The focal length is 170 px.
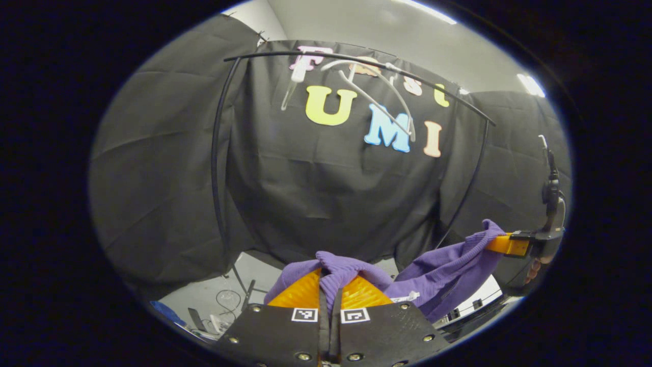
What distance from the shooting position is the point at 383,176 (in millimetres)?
977

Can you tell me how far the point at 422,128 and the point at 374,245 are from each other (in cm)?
105.9

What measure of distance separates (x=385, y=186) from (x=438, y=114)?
740 mm

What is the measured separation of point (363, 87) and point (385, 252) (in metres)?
1.49

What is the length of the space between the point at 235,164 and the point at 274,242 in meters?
0.72

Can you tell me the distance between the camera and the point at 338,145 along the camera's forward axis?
967 mm

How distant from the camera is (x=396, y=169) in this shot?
98.5 cm

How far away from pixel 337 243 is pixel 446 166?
1044mm

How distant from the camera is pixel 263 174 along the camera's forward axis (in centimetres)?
100.1

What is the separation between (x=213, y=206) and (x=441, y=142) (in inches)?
66.38

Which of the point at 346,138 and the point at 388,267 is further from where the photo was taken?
the point at 388,267

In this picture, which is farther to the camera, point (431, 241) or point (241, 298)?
point (431, 241)

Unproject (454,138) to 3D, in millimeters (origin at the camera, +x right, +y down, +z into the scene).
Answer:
(917, -387, 841)

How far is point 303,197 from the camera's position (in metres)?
1.02

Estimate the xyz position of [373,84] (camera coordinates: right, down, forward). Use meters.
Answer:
(0.346, -0.844, 0.939)

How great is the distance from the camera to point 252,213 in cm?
111.0

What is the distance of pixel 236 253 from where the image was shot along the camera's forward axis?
42.40 inches

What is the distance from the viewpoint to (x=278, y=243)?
1.14 metres

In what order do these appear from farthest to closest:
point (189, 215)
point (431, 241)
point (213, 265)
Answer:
point (431, 241), point (213, 265), point (189, 215)

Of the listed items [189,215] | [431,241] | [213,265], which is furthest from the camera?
[431,241]

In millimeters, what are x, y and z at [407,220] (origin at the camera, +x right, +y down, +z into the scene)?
(633, 305, 1121)

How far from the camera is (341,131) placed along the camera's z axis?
0.96m

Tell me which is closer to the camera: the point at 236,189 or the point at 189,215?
the point at 189,215
